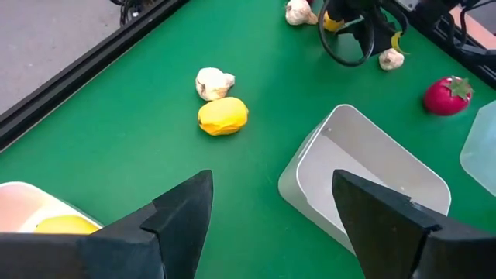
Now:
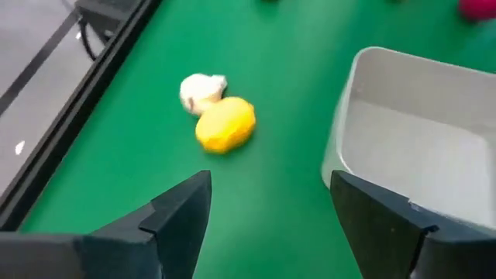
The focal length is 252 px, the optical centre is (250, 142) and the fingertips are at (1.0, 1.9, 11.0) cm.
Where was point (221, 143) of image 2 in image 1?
[214, 129]
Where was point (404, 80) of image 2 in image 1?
[361, 137]
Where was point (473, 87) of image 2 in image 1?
[400, 159]
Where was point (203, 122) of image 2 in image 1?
[207, 108]
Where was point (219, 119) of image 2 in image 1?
[220, 111]
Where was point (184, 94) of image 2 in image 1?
[199, 80]
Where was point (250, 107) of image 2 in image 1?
[246, 111]
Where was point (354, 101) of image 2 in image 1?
[322, 135]
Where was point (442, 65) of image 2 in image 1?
[387, 137]
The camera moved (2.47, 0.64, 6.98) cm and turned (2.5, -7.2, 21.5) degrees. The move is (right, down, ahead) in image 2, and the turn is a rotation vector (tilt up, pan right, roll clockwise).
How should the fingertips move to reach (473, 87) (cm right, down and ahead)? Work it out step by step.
In image 1: (400, 159)
Lens distortion: small
Corrected for the turn = (400, 159) rotated by (-2.5, 7.2, -21.5) degrees = (443, 104)
Parallax in x = 443 - 473 = -30 px
Pixels from centre = 443 - 250 = 193 px
Depth = (focal length · move right - pixels from centre · move ahead) / parallax = (252 · 2.47 - 193 · 6.98) / (-30) = (622.44 - 1347.14) / (-30) = -724.7 / (-30) = 24.2 cm
Right of the camera ≈ 21.8 cm
Down from the camera ≈ -5.4 cm
Offset = (right, down, depth) - fingertips = (21.8, -5.4, 24.2) - (1.0, 1.9, 11.0) = (20.8, -7.3, 13.2) cm
Is that point where the fingertips would close? no
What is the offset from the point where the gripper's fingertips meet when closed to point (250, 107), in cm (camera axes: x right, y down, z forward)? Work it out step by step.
In image 1: (246, 111)
Lens distortion: small
Corrected for the turn = (246, 111) rotated by (-2.5, 7.2, -21.5) degrees = (268, 120)
Parallax in x = 268 - 250 = 18 px
Pixels from centre = 268 - 250 = 18 px
Depth = (focal length · move right - pixels from centre · move ahead) / parallax = (252 · 2.47 - 18 · 6.98) / 18 = (622.44 - 125.64) / 18 = 496.8 / 18 = 27.6 cm
Right of the camera = (x - centre x) · depth / focal length = (250 - 250) · 27.6 / 252 = 0.0 cm
Down from the camera = (y - centre y) · depth / focal length = (107 - 142) · 27.6 / 252 = -3.8 cm
Offset = (right, down, depth) - fingertips = (0.0, -3.8, 27.6) - (1.0, 1.9, 11.0) = (-1.0, -5.7, 16.6) cm
Is that point where the fingertips would close? no
